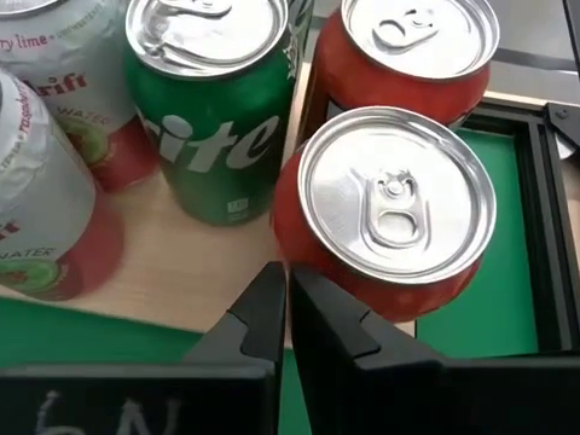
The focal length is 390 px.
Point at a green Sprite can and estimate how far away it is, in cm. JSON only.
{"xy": [216, 102], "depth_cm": 12.7}
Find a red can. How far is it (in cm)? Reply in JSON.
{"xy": [394, 215], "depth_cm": 10.8}
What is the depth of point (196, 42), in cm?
12.3
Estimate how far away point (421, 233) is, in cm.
10.5
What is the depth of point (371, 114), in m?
0.119
